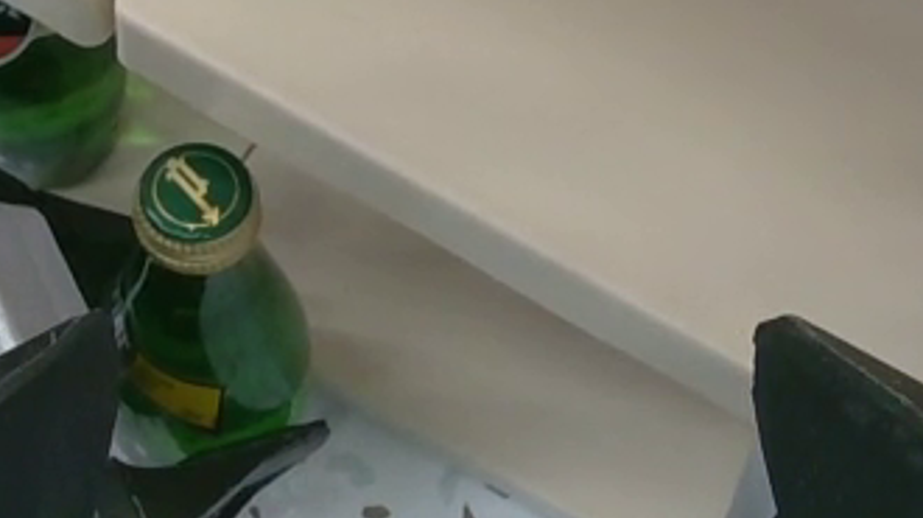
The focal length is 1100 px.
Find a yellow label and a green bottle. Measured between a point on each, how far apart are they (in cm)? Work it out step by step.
Yellow label: at (185, 401), depth ≈ 29.8 cm
Green bottle: at (211, 320), depth ≈ 28.2 cm
Gap across the image ≈ 2.6 cm
Depth gap = 29.8 − 28.2 = 1.6 cm
Straight-line distance = √(gap across the image² + depth gap²) = √(2.6² + 1.6²) = 3.1 cm
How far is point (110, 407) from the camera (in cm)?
14.7
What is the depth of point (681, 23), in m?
0.246
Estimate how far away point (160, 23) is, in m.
0.222
